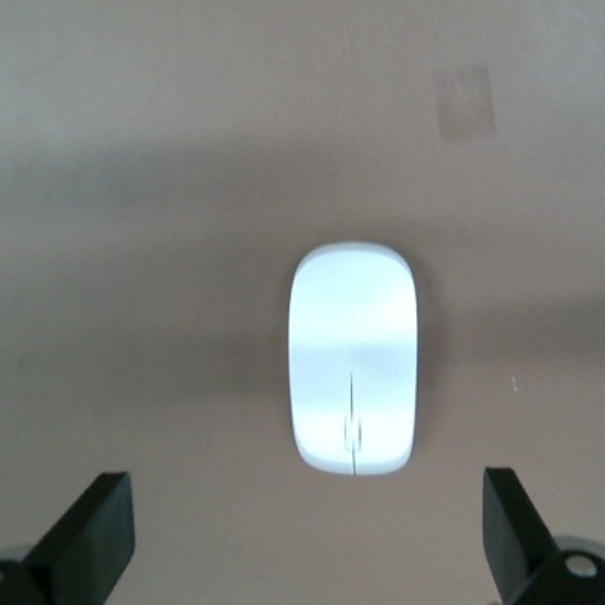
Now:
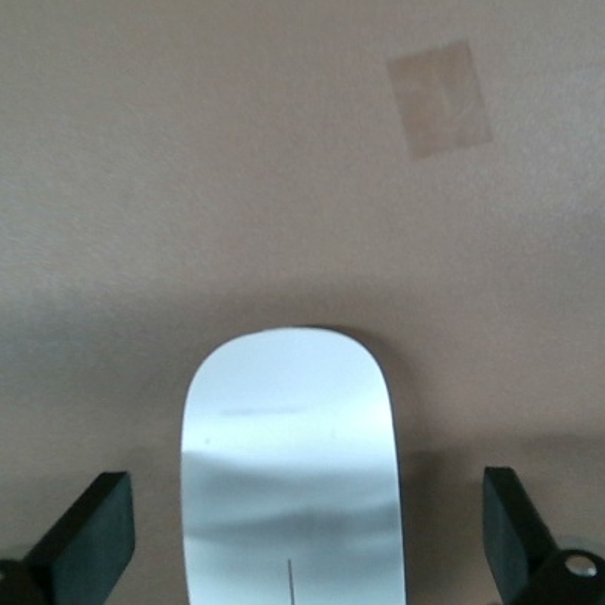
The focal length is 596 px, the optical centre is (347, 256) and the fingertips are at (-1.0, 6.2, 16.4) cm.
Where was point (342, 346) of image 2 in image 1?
[393, 264]
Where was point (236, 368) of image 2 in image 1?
[322, 275]
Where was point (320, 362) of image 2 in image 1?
[375, 275]
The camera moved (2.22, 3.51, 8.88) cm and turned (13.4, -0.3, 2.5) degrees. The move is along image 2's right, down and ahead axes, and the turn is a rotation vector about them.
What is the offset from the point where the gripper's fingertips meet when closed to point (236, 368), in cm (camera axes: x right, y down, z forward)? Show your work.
Same point in image 1: (322, 275)
Lens distortion: small
With the camera's turn undone = (322, 275) rotated by (-13.4, 0.3, -2.5) degrees = (328, 419)
Parallax in x = 328 - 236 = 92 px
Pixels from centre = 328 - 347 = -19 px
Depth = (focal length × move right - pixels from centre × move ahead) / parallax = (596 × 2.22 - (-19) × 8.88) / 92 = (1323.12 - (-168.72)) / 92 = 1491.84 / 92 = 16.2 cm
Right of the camera = (x - centre x) × depth / focal length = (236 - 347) × 16.2 / 596 = -3.0 cm
Down from the camera = (y - centre y) × depth / focal length = (368 - 256) × 16.2 / 596 = 3.0 cm
Offset = (right, down, depth) - fingertips = (-3.0, 3.0, 16.2) - (-1.0, 6.2, 16.4) = (-2.0, -3.2, -0.2) cm
Between the fingers? no
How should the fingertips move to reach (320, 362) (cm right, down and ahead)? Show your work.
Same point in image 1: (375, 275)
Lens distortion: small
With the camera's turn undone = (375, 275) rotated by (-13.4, 0.3, -2.5) degrees = (383, 417)
Parallax in x = 383 - 320 = 63 px
Pixels from centre = 383 - 347 = 36 px
Depth = (focal length × move right - pixels from centre × move ahead) / parallax = (596 × 2.22 - 36 × 8.88) / 63 = (1323.12 - 319.68) / 63 = 1003.44 / 63 = 15.9 cm
Right of the camera = (x - centre x) × depth / focal length = (320 - 347) × 15.9 / 596 = -0.7 cm
Down from the camera = (y - centre y) × depth / focal length = (362 - 256) × 15.9 / 596 = 2.8 cm
Offset = (right, down, depth) - fingertips = (-0.7, 2.8, 15.9) - (-1.0, 6.2, 16.4) = (0.3, -3.4, -0.5) cm
Between the fingers? no
